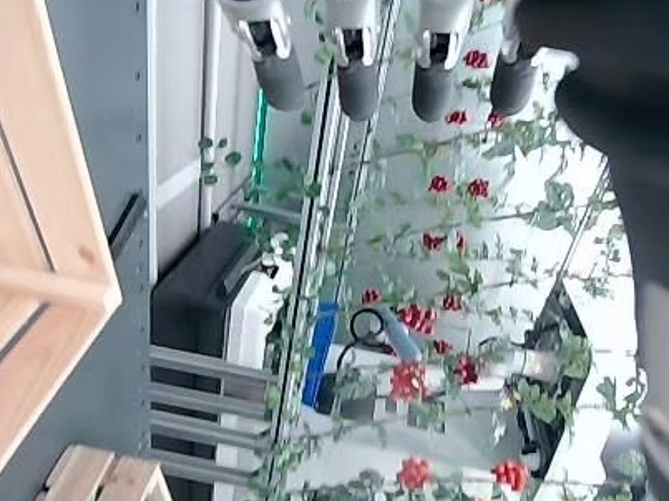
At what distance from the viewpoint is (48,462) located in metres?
0.663

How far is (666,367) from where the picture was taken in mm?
72

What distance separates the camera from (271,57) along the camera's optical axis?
0.511ft

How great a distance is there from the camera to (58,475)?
0.673 metres

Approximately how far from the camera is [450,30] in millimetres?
151

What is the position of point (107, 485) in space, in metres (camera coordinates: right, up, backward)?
(-0.272, -0.287, -0.671)

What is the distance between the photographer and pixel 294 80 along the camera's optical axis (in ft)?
0.550

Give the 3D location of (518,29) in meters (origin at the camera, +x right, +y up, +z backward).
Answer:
(0.024, 0.029, -0.067)

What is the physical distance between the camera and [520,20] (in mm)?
66

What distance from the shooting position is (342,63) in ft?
0.581

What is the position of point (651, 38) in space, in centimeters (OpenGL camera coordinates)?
(3.1, 2.1, -4.8)

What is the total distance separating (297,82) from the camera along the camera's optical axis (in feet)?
0.557
